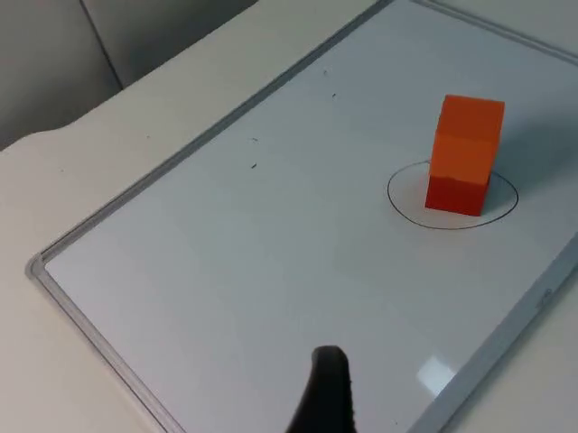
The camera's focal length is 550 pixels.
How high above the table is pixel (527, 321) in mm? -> It's 0 mm up.
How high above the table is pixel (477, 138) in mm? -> Its height is 103 mm.
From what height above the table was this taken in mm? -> The camera is at 435 mm.
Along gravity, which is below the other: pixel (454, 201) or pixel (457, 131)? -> Pixel (454, 201) is lower.
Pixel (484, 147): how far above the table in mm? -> It's 96 mm up.
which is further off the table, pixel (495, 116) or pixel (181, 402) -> Pixel (495, 116) is higher.
